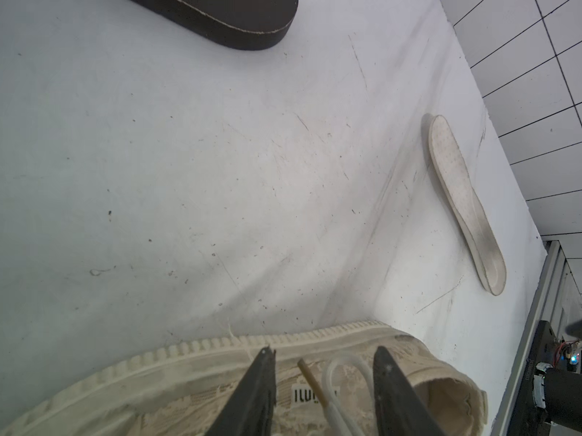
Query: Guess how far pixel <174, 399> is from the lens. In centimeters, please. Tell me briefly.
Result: I'd estimate 11.3 cm.
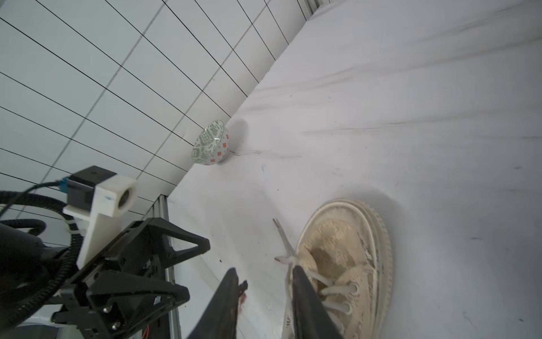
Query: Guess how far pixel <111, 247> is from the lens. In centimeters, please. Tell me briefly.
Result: I'd estimate 20.3 cm.
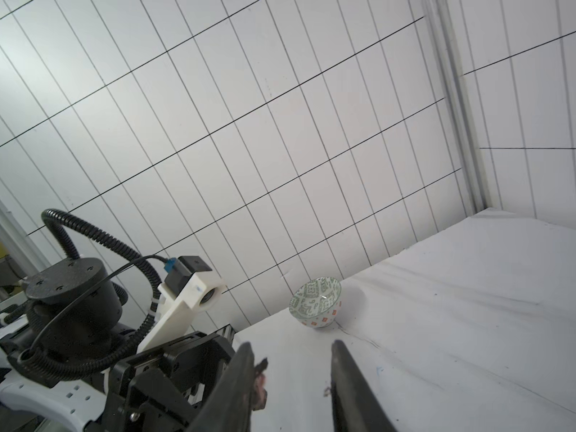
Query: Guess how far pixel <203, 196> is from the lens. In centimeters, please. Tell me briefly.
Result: I'd estimate 57.1 cm.
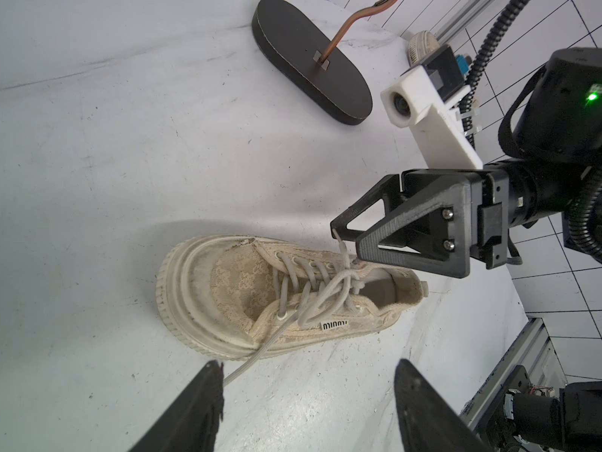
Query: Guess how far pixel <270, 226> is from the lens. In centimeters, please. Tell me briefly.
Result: I'd estimate 27.7 cm.
